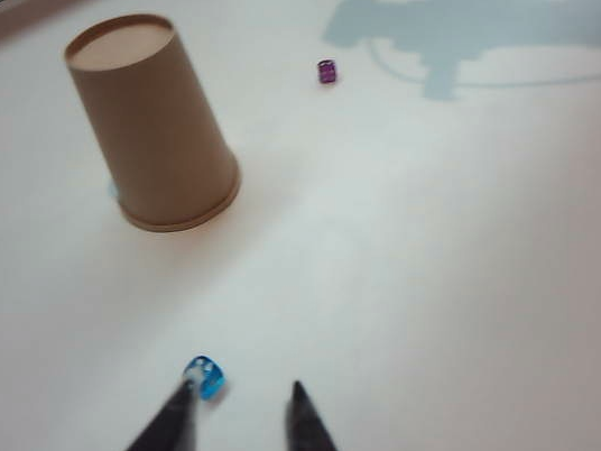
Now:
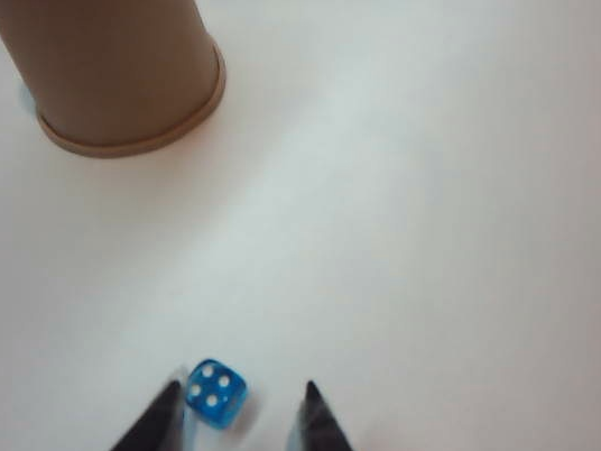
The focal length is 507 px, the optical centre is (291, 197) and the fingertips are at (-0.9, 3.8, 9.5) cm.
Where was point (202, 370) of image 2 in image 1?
[197, 361]
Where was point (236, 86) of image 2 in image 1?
[246, 189]
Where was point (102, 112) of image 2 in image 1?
[158, 203]
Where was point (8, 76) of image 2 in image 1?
[102, 174]
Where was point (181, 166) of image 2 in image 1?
[204, 240]
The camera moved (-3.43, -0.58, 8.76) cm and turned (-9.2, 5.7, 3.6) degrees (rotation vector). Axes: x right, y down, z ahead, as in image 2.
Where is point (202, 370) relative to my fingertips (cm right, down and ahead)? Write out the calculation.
Same point in image 1: (197, 361)
Lens distortion: small
With the camera's turn undone = (197, 361) rotated by (9.2, -5.7, -3.6) degrees = (156, 284)
Shift in y = 284 - 370 = -86 px
Pixels from centre = 284 - 197 = 87 px
Depth = (focal length * move down - pixels from centre * move ahead) / shift = (507 * (-0.58) - 87 * 8.76) / (-86) = (-294.06 - 762.12) / (-86) = -1056.18 / (-86) = 12.3 cm
Right of the camera = (x - centre x) * depth / focal length = (202 - 291) * 12.3 / 507 = -2.2 cm
Down from the camera = (y - centre y) * depth / focal length = (370 - 197) * 12.3 / 507 = 4.2 cm
Offset = (right, down, depth) - fingertips = (-2.2, 4.2, 12.3) - (-0.9, 3.8, 9.5) = (-1.3, 0.4, 2.8) cm
Between the fingers? no
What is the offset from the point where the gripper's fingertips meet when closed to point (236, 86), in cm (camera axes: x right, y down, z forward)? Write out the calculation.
Same point in image 1: (246, 189)
Lens distortion: small
With the camera's turn undone = (246, 189) rotated by (9.2, -5.7, -3.6) degrees = (190, 111)
Shift in x = 190 - 236 = -46 px
Pixels from centre = 190 - 291 = -101 px
Depth = (focal length * move right - pixels from centre * move ahead) / shift = (507 * (-3.43) - (-101) * 8.76) / (-46) = (-1739.01 - (-884.76)) / (-46) = -854.25 / (-46) = 18.6 cm
Right of the camera = (x - centre x) * depth / focal length = (236 - 291) * 18.6 / 507 = -2.0 cm
Down from the camera = (y - centre y) * depth / focal length = (86 - 197) * 18.6 / 507 = -4.1 cm
Offset = (right, down, depth) - fingertips = (-2.0, -4.1, 18.6) - (-0.9, 3.8, 9.5) = (-1.1, -7.9, 9.1) cm
Between the fingers? no
